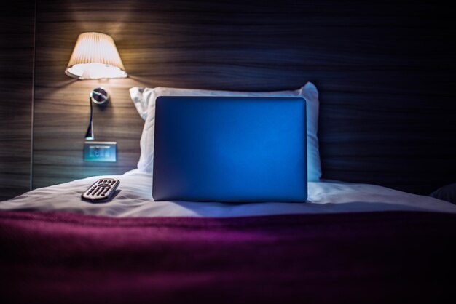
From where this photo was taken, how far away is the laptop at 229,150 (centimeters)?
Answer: Close to 69.9 centimeters.
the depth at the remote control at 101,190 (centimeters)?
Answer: Depth: 71.7 centimeters.
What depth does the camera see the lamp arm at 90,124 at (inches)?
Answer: I'd say 48.3 inches.
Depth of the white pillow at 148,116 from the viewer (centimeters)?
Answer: Around 112.5 centimeters.
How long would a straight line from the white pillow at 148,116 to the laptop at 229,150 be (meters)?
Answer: approx 0.527 meters
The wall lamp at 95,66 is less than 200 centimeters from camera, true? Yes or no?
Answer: Yes.
